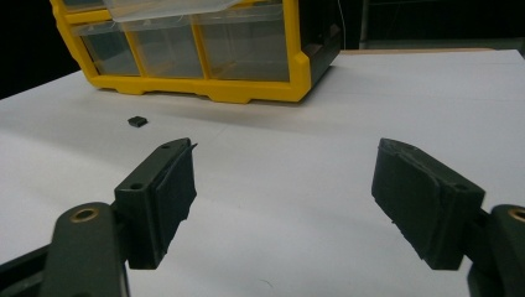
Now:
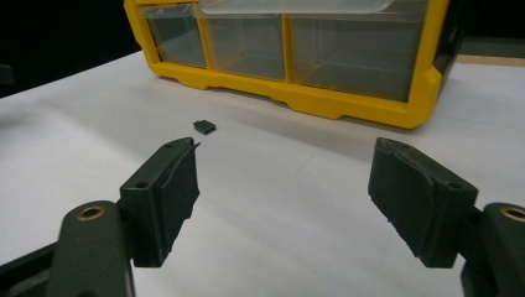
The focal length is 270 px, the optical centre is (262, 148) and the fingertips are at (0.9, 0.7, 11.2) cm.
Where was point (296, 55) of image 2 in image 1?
[211, 56]
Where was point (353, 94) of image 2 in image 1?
[256, 81]
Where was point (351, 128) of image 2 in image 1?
[257, 108]
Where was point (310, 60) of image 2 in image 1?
[226, 60]
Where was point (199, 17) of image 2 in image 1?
[126, 31]
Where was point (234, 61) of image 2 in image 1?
[165, 68]
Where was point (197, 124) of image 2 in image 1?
[131, 120]
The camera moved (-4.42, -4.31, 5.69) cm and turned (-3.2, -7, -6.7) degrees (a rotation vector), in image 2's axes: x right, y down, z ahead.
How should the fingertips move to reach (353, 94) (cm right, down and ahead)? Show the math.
Same point in image 1: (256, 81)
Lens distortion: small
Corrected for the turn = (256, 81) rotated by (3.2, 7, 6.7) degrees = (298, 66)
Disparity in x = 298 - 353 = -55 px
Pixels from centre = 298 - 262 = 36 px
Depth = (focal length × move right - pixels from centre × move ahead) / disparity = (270 × (-4.42) - 36 × 5.69) / (-55) = (-1193.4 - 204.84) / (-55) = -1398.24 / (-55) = 25.4 cm
Right of the camera = (x - centre x) × depth / focal length = (353 - 262) × 25.4 / 270 = 8.6 cm
Down from the camera = (y - centre y) × depth / focal length = (94 - 148) × 25.4 / 270 = -5.1 cm
Offset = (right, down, depth) - fingertips = (8.6, -5.1, 25.4) - (0.9, 0.7, 11.2) = (7.7, -5.8, 14.2) cm
Would the fingertips close on that exact spot? no
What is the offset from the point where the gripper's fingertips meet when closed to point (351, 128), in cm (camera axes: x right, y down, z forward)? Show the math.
Same point in image 1: (257, 108)
Lens distortion: small
Corrected for the turn = (257, 108) rotated by (3.2, 7, 6.7) degrees = (296, 94)
Disparity in x = 296 - 351 = -55 px
Pixels from centre = 296 - 262 = 34 px
Depth = (focal length × move right - pixels from centre × move ahead) / disparity = (270 × (-4.42) - 34 × 5.69) / (-55) = (-1193.4 - 193.46) / (-55) = -1386.86 / (-55) = 25.2 cm
Right of the camera = (x - centre x) × depth / focal length = (351 - 262) × 25.2 / 270 = 8.3 cm
Down from the camera = (y - centre y) × depth / focal length = (128 - 148) × 25.2 / 270 = -1.9 cm
Offset = (right, down, depth) - fingertips = (8.3, -1.9, 25.2) - (0.9, 0.7, 11.2) = (7.4, -2.6, 14.0) cm
Would the fingertips close on that exact spot? no
